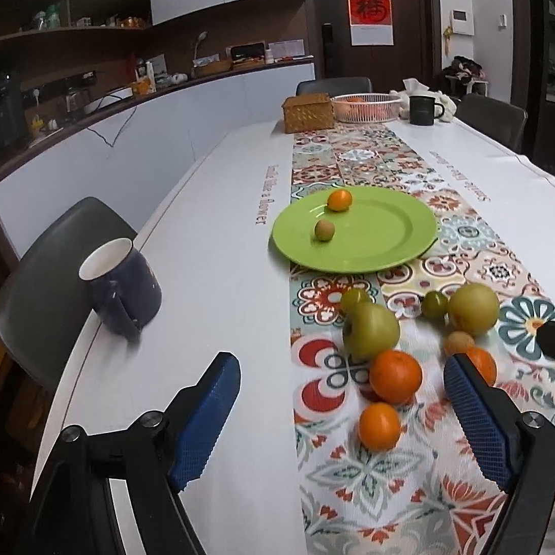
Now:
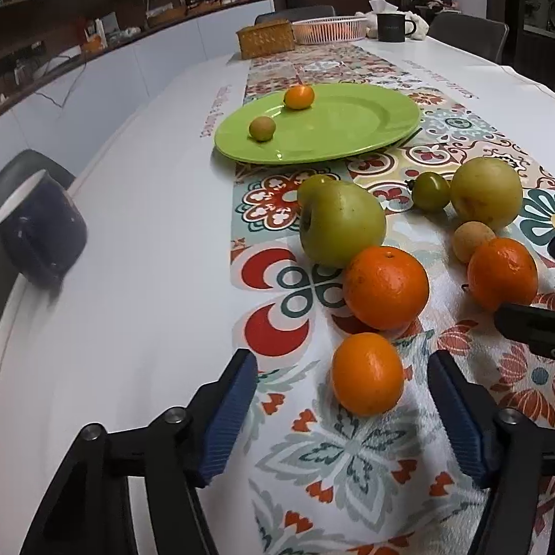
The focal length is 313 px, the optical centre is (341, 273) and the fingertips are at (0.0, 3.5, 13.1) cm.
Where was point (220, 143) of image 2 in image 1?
[277, 241]
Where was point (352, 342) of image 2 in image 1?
[371, 407]
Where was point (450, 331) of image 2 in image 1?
[434, 404]
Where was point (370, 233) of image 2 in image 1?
[388, 342]
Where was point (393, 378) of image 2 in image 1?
[394, 431]
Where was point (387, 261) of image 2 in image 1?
[397, 361]
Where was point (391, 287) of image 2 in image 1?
[398, 377]
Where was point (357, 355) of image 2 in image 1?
[374, 415]
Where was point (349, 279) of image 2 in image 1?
[373, 372]
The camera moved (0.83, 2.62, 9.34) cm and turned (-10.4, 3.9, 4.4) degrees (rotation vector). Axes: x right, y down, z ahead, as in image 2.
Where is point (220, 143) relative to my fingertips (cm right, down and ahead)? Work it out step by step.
In image 1: (277, 241)
Lens distortion: too large to triangulate
Depth by eye ≈ 26.9 cm
Right of the camera ≈ -11.8 cm
Down from the camera ≈ -12.6 cm
From the fingertips = (right, down, depth) - fingertips = (-11.8, -12.6, 26.9) - (0.0, 3.5, 13.1) = (-11.8, -16.1, 13.8) cm
Would the fingertips close on that exact spot? no
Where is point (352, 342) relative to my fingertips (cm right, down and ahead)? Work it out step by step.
In image 1: (371, 407)
Lens distortion: small
With the camera's turn undone = (371, 407) rotated by (10.4, -3.9, -4.4) degrees = (356, 342)
Disparity in x = 356 - 352 = 4 px, too small to triangulate
Depth by eye ≈ 12.4 cm
Right of the camera = (x - centre x) × depth / focal length = (352 - 341) × 12.4 / 313 = 0.4 cm
Down from the camera = (y - centre y) × depth / focal length = (342 - 273) × 12.4 / 313 = 2.7 cm
From the fingertips = (right, down, depth) - fingertips = (0.4, 2.7, 12.4) - (0.0, 3.5, 13.1) = (0.4, -0.8, -0.7) cm
Would the fingertips close on that exact spot? yes
